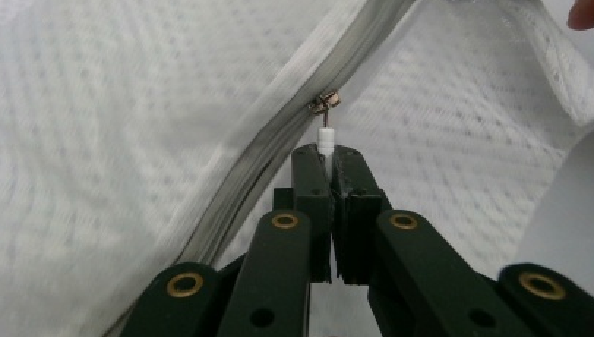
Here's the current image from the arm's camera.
**how far away is the spot at pixel (303, 119) from the camera in this shot**
136 millimetres

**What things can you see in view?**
I can see white textured fabric, a grey zipper with a metal slider and a white pull, my dark gripper jaws, and a bit of a fingertip at the edge.

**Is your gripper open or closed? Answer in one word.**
Closed

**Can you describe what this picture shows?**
My dark gripper is holding the white pull of a metal zipper slider on a white, textured fabric item.

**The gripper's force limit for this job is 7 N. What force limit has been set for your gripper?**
7 N

